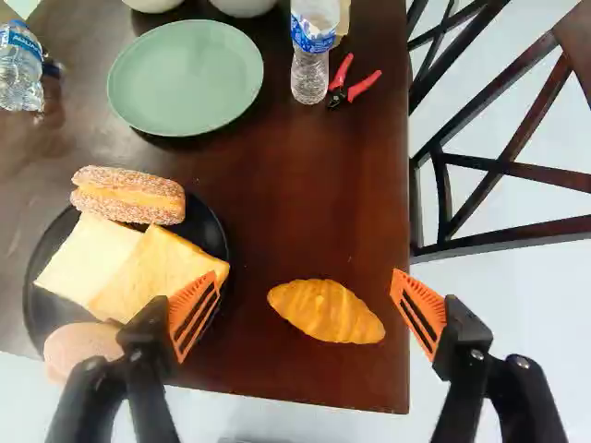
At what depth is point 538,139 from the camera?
122.2cm

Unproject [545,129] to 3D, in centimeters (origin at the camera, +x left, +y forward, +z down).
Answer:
(-141.4, 124.5, -58.6)

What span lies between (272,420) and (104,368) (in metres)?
1.00

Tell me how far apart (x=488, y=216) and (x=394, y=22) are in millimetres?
1043

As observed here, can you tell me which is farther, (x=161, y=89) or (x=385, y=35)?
(x=385, y=35)

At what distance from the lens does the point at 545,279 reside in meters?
1.02

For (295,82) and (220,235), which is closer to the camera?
(220,235)

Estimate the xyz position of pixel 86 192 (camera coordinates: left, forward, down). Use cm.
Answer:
(24.7, 24.7, -4.2)

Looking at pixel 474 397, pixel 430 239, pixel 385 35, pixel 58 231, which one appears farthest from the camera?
pixel 430 239

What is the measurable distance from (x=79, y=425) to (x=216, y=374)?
0.21 meters

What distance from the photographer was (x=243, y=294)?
0.28 metres

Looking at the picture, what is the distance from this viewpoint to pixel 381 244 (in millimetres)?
308

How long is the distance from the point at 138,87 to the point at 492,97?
0.70 m

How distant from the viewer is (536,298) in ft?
3.25

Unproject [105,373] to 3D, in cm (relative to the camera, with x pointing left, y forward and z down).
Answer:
(9.3, 10.1, 6.7)

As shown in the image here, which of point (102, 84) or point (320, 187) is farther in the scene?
point (102, 84)

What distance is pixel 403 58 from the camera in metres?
0.41

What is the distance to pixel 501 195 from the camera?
111.7 centimetres

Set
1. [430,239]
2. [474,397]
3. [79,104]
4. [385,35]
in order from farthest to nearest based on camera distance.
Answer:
[430,239] → [385,35] → [79,104] → [474,397]

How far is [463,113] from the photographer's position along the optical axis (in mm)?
525

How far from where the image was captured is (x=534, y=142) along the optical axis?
1218mm

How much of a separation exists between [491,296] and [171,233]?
1274mm

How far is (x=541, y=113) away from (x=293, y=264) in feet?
1.74
